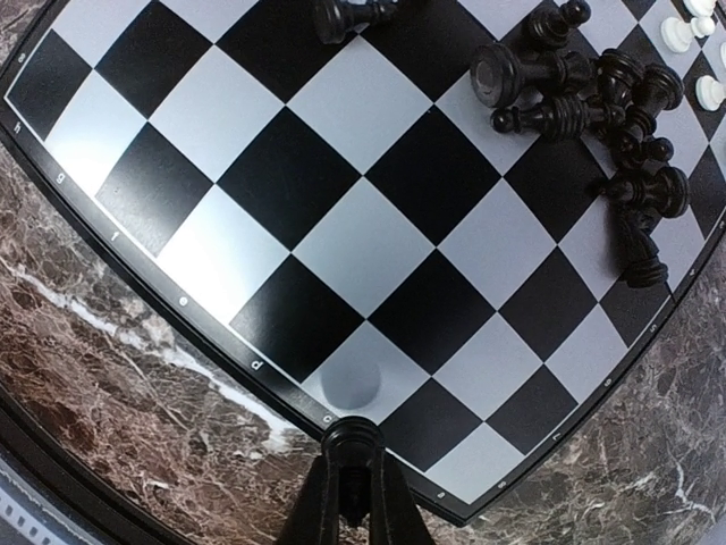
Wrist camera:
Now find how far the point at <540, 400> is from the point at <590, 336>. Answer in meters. 0.032 m
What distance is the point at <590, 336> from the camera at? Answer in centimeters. 13.1 cm
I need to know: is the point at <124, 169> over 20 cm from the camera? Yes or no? no
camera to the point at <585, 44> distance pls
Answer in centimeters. 10.5 cm
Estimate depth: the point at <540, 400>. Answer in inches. 5.3 in
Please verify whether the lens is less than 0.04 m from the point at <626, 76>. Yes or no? no
